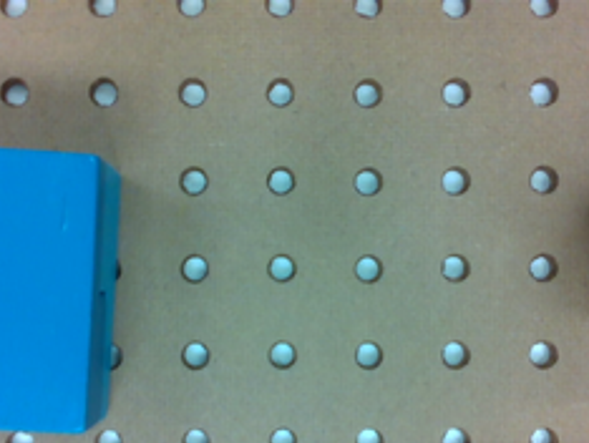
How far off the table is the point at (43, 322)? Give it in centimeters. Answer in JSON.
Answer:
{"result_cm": 3.0}
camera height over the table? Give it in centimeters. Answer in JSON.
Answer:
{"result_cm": 22.5}
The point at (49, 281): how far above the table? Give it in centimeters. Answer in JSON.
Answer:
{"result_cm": 3.0}
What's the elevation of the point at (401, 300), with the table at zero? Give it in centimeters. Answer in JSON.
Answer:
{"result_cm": 0.0}
